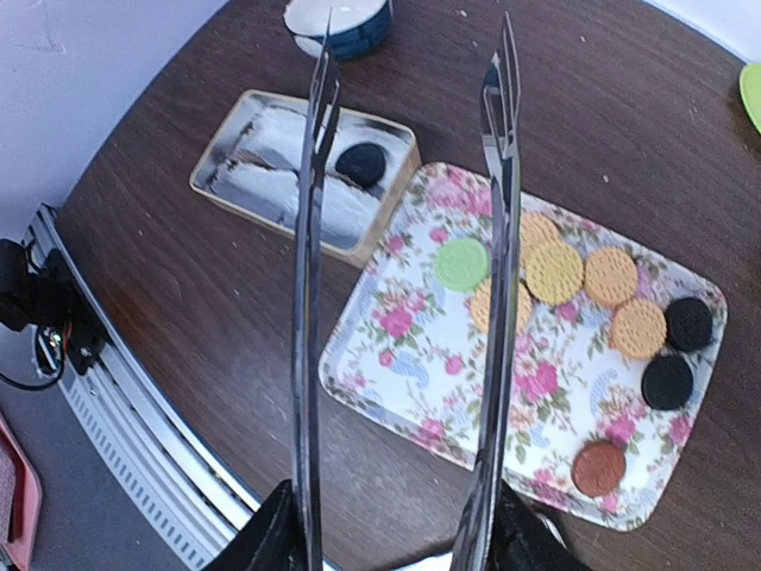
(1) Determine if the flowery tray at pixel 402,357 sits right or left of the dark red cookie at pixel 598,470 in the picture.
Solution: Left.
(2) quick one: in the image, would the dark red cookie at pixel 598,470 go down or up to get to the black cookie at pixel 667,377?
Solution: Up.
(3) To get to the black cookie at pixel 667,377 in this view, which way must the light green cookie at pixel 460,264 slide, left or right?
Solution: Right.
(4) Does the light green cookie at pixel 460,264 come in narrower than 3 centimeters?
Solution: No.
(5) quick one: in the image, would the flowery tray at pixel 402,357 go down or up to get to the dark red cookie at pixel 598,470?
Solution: Down.
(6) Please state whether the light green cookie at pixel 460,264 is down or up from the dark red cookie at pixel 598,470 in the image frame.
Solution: Up.
